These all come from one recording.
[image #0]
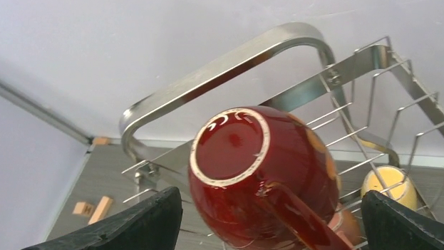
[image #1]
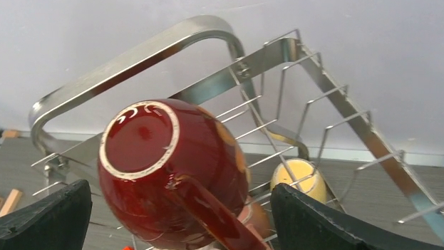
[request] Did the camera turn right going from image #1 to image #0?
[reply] no
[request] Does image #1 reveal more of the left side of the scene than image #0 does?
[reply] no
